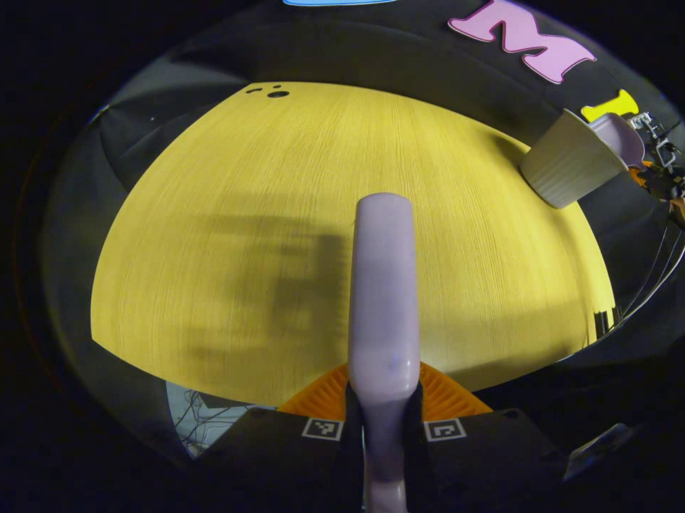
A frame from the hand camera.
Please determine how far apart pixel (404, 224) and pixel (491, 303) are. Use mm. 201 mm
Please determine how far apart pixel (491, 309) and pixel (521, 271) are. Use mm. 100 mm
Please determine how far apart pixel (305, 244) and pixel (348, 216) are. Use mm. 63 mm
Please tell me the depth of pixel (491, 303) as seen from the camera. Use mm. 233 mm
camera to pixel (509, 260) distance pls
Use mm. 266 mm
